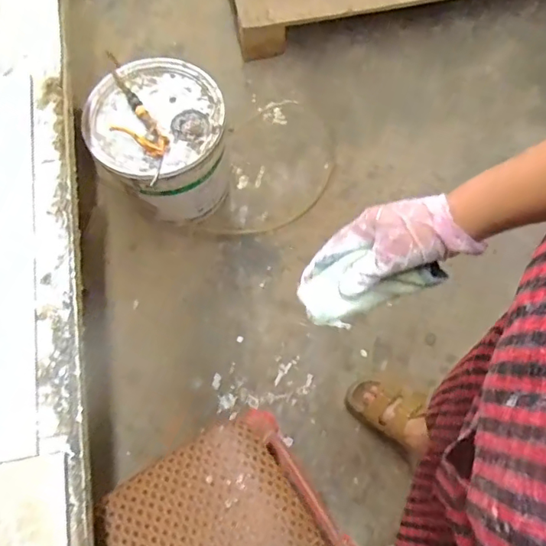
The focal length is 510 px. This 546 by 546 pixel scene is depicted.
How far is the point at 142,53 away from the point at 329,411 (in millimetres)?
1177

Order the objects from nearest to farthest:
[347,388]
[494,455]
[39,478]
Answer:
[494,455] → [39,478] → [347,388]

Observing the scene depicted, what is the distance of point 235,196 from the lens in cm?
132.5

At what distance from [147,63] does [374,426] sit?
3.086 feet

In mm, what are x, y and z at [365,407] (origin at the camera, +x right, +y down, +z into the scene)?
(203, 293, 1106)

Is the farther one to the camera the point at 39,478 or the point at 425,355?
the point at 425,355

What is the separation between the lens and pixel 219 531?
24.36 inches

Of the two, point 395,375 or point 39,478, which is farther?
point 395,375

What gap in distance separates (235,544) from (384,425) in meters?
0.54

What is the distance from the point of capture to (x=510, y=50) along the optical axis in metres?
1.49

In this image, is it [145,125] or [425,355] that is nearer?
[145,125]

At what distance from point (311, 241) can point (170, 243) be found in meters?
0.35

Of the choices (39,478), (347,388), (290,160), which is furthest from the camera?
(290,160)

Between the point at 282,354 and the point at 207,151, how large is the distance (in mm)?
492

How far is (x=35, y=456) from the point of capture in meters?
0.47

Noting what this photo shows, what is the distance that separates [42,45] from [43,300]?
340 mm

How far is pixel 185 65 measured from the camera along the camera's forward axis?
1.11 meters

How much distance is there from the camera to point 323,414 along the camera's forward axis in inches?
45.57

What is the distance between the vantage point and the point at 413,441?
1.03 meters

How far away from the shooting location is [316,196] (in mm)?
1279

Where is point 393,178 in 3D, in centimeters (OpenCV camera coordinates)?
(29.3, -23.0, 123.1)

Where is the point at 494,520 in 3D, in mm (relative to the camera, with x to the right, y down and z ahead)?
(99, 111, 226)

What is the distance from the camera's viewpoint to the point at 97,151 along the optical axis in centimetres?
105.0
